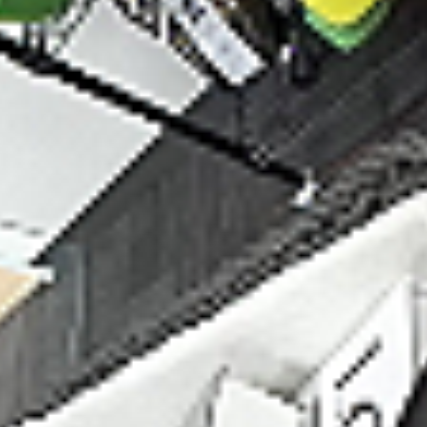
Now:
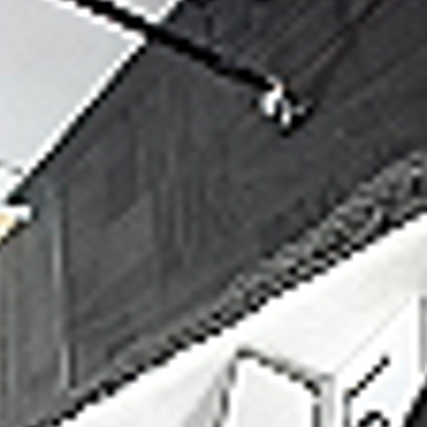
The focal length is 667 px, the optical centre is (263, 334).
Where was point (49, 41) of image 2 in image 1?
[79, 114]
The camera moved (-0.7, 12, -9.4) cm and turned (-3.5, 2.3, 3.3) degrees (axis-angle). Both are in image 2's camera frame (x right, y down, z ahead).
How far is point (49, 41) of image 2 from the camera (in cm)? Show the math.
Match in image 1: (79, 114)
Lens distortion: small
Without the rotation = (79, 114) rotated by (3.5, -2.3, -3.3) degrees = (31, 77)
Disparity in y = 77 − 41 = 36 px
Pixels from centre = 77 − 334 = -257 px
Depth = (focal length × move down − pixels from centre × move ahead) ÷ disparity = (667 × 12 − (-257) × (-9.4)) ÷ 36 = (8004 − 2415.8) ÷ 36 = 5588.2 ÷ 36 = 155.2 cm
